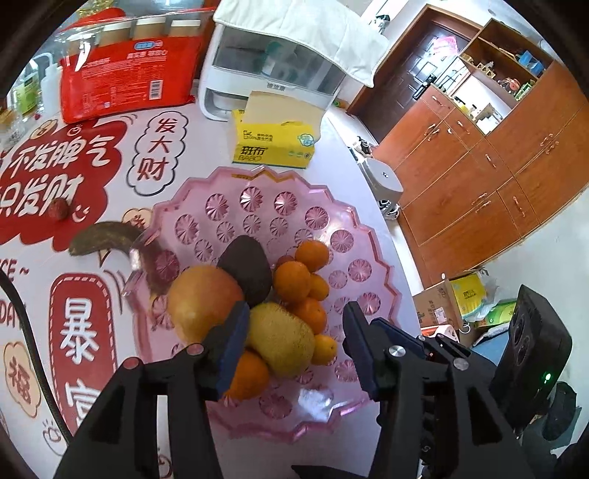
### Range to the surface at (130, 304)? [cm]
13.3 cm

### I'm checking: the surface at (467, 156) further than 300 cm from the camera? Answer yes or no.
no

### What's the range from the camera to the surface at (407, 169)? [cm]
165.0 cm

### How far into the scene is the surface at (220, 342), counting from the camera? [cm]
8.4 cm

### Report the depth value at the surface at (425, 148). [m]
1.460 m

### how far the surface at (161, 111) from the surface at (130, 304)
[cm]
38.8 cm

